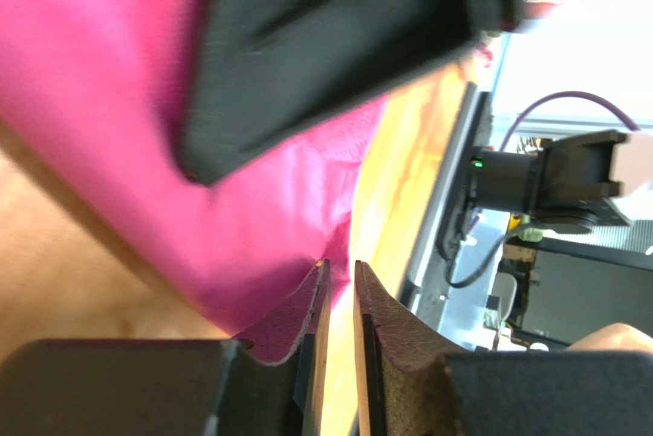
- the pink sheet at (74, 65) range from camera: 7.5 cm
- the pink sheet offset left or right of the fingertips: Left: 5.1 cm
